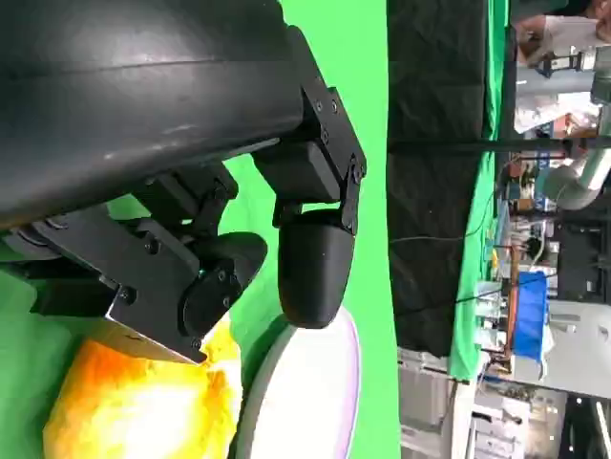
What's the z-distance of the surface at (81,437) from the camera? In m, please.
=> 0.131 m.
Can you tell if the surface at (593,295) is closer to the camera than the surface at (461,335)? Return a boolean.
=> False
Is the surface at (421,281) further back in the scene than the surface at (77,413)? Return a boolean.
=> True
distance from the surface at (593,295) to the surface at (77,413)? In m, please.
=> 2.523 m.
